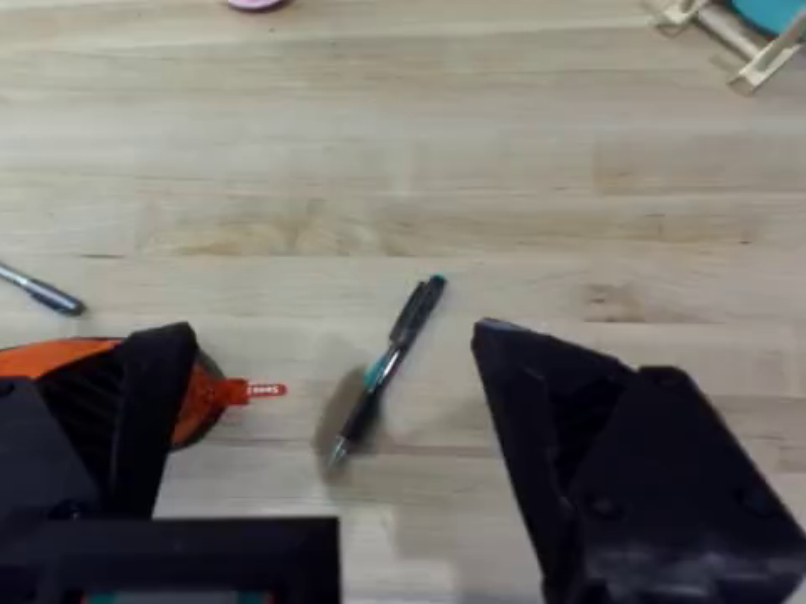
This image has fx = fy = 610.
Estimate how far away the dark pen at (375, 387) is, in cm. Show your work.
True span ≈ 14.5 cm
Opposite edges: (334, 466), (435, 275)
Span in pixels = √((435 - 334)² + (466 - 275)²) = 216 px
Distance from the camera = focal length × true span / span in pixels = 610 × 14.5 / 216 = 40.9 cm
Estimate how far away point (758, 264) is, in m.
0.401
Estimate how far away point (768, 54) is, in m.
0.411
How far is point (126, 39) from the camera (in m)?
0.512
